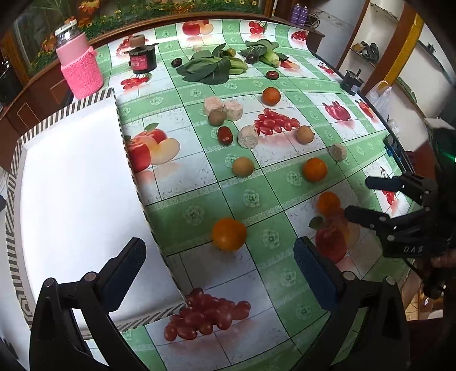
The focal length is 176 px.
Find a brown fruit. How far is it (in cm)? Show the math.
Position in the image: (243, 166)
Endpoints: (234, 161), (252, 173)
Size in pixels = √((252 - 234)² + (173 - 161)²) = 22 px
Physical size ≈ 2.5 cm
Depth = focal length · physical size / size in pixels = 176 · 2.5 / 22 = 20.0 cm
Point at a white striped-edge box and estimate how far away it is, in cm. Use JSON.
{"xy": [71, 183], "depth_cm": 17.4}
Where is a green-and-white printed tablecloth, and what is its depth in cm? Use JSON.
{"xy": [199, 183], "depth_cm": 20.1}
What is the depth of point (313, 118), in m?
0.273
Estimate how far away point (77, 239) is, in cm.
14.8
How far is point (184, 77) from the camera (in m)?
0.292
